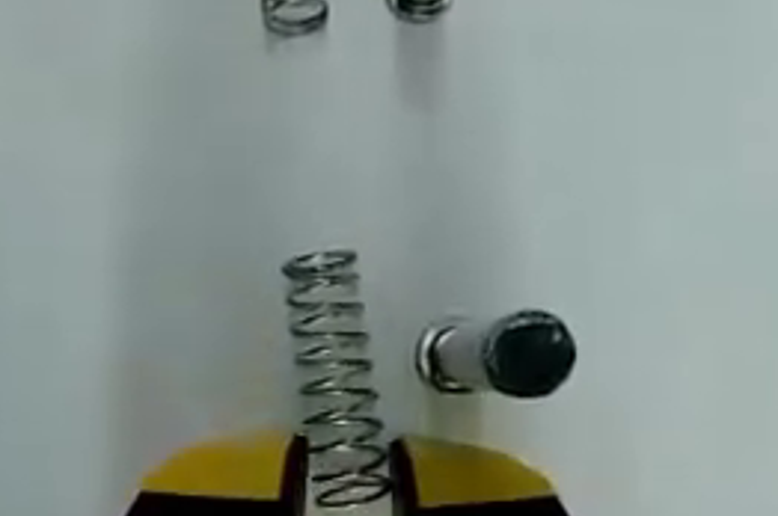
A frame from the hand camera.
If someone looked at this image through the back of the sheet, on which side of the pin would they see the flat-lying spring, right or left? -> right
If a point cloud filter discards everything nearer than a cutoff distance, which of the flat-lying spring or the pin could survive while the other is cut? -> the flat-lying spring
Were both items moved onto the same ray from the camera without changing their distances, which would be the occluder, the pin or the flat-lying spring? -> the pin
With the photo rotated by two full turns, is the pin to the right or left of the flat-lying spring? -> right
